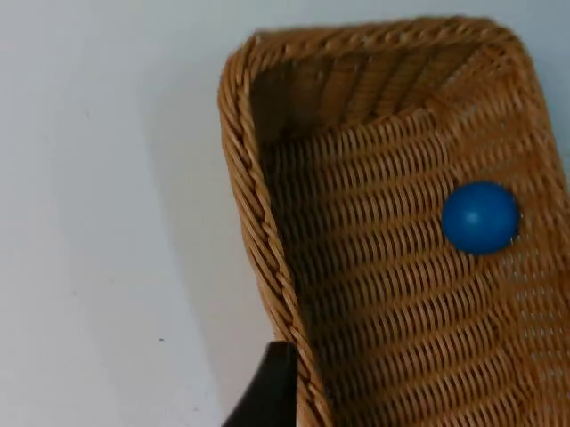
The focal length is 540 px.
How wide is the blue ball from the gripper's point of view? (Unit: centimeters) Return JSON.
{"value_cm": 4.4}
How far from the camera would you say the blue ball is? (Unit: centimeters) Return JSON.
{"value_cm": 32.1}
How far away does the basket sit from the point where this was shot? (Unit: centimeters) Return JSON.
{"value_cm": 34.3}
Please compute the straight-line distance between the blue ball at column 479, row 215 and the basket at column 354, row 126. (Unit: centimeters) Return JSON.
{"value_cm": 9.2}
